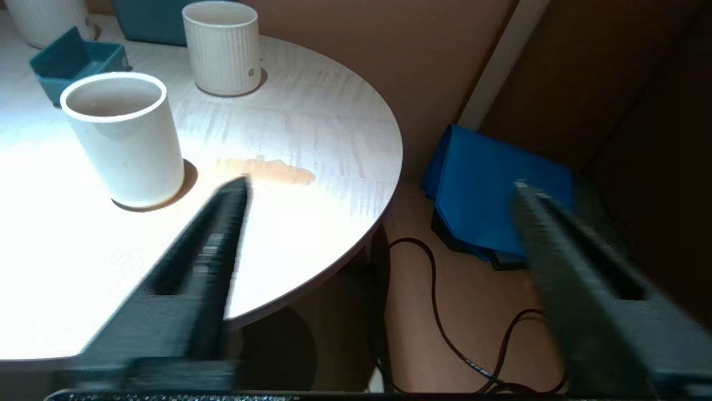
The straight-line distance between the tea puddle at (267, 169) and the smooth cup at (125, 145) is 14.0 centimeters.
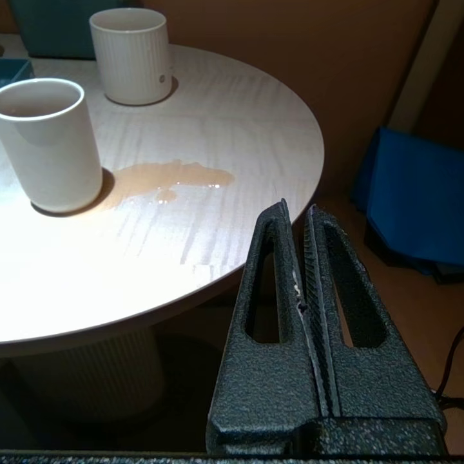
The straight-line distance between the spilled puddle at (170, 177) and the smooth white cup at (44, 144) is 13.0 centimeters.
